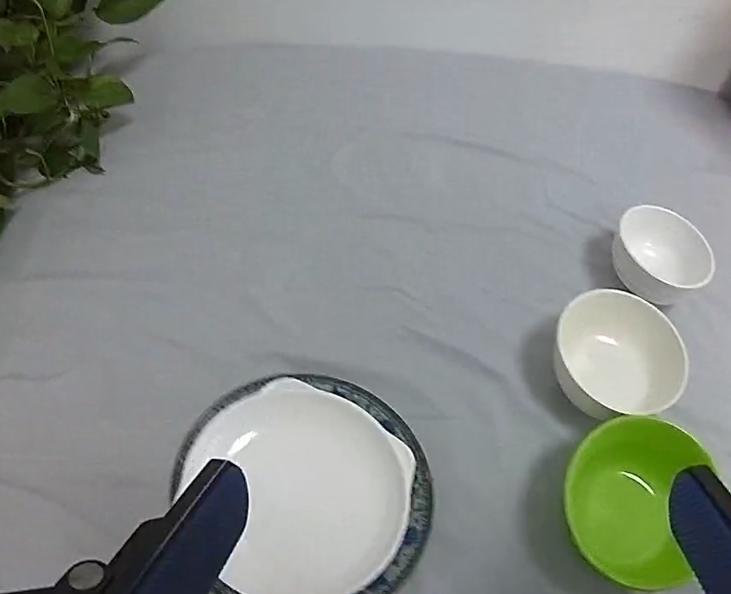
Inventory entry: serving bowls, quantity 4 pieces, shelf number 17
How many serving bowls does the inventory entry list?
4 pieces
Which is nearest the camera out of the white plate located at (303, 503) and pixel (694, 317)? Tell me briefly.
The white plate located at (303, 503), it seems.
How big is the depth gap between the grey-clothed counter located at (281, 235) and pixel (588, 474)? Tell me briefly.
The gap is 0.142 m.
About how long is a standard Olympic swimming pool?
A standard Olympic swimming pool is 50 metres long.
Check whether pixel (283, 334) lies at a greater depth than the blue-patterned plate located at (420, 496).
yes
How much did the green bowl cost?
I can't tell the green bowl's price from a photo.
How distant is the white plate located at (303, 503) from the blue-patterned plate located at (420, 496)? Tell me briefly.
My estimate is 0.079 m.
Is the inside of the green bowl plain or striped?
Plain
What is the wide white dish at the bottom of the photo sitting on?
A plate with a patterned rim
